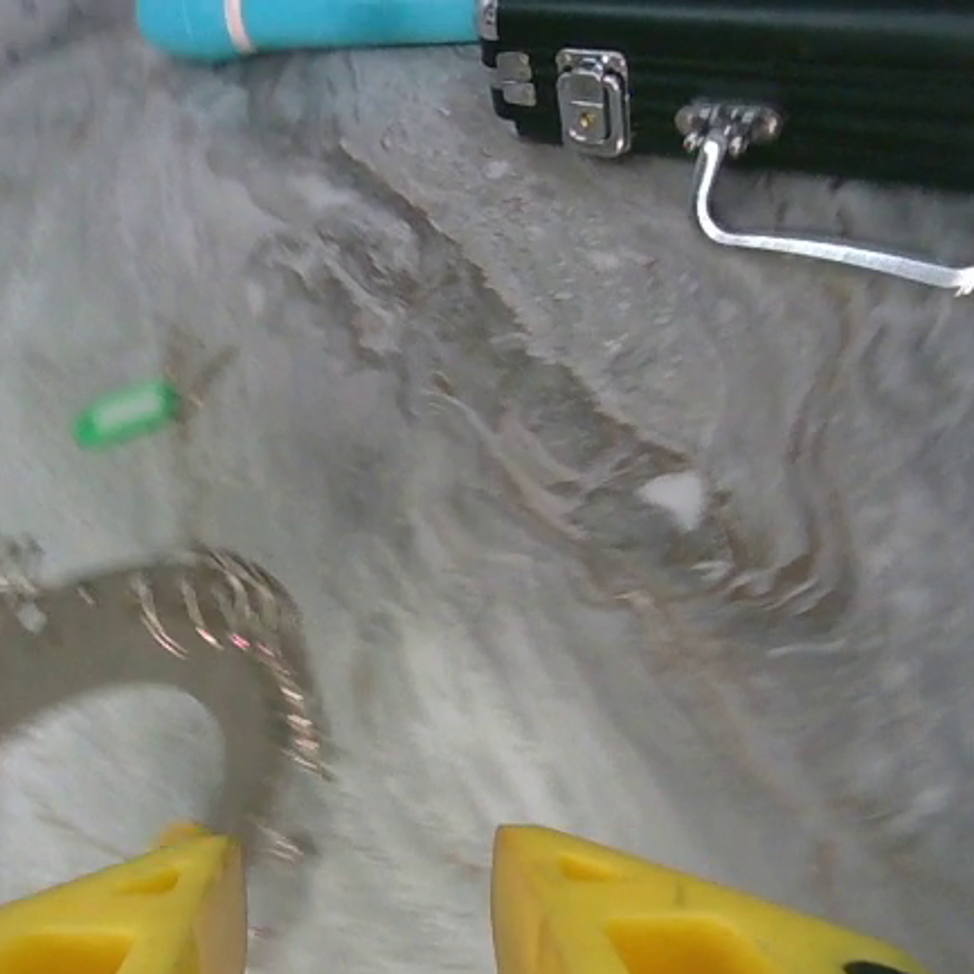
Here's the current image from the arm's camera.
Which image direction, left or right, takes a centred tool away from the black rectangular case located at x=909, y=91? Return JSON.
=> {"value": "left"}
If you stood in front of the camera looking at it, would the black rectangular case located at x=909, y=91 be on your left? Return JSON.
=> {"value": "yes"}
